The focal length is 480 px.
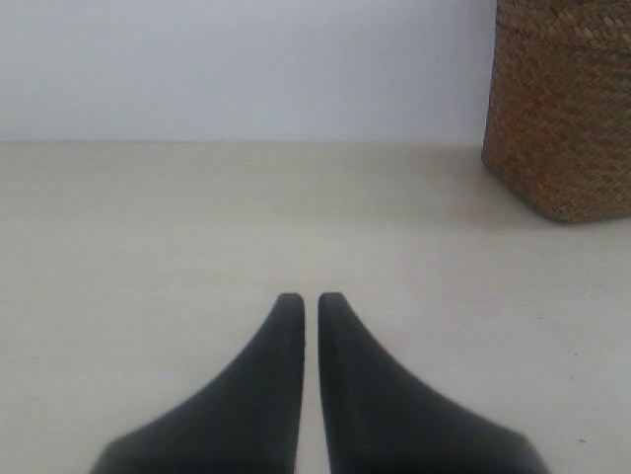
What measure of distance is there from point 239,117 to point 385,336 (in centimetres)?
39.6

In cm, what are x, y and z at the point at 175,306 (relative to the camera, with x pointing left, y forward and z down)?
(11.0, 38.6, 7.3)

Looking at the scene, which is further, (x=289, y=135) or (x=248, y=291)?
(x=289, y=135)

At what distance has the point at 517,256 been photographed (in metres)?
0.443

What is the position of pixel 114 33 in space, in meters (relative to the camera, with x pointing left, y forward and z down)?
(0.243, 0.600, -0.222)

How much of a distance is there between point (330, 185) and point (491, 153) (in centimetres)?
18.2

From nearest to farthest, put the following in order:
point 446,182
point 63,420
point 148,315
point 63,420
point 148,315
point 446,182

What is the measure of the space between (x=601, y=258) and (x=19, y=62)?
696 mm

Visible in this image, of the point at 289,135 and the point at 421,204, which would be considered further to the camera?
the point at 289,135

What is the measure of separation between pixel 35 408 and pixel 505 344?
0.317 metres

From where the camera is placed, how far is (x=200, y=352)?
13.64 inches

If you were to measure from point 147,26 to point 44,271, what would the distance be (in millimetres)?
327

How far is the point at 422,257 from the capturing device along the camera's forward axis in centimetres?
44.1

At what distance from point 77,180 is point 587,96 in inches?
20.92

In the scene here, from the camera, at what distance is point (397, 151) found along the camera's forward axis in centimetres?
63.9

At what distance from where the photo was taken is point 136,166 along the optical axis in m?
0.602

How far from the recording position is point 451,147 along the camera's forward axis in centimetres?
64.9

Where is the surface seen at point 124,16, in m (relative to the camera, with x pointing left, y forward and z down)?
(0.227, 0.590, -0.239)

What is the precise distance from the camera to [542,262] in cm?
43.6

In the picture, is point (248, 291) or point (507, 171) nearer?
point (248, 291)

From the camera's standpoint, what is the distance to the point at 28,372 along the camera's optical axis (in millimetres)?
331

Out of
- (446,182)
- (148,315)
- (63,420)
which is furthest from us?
(446,182)

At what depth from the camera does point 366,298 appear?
39.4 cm
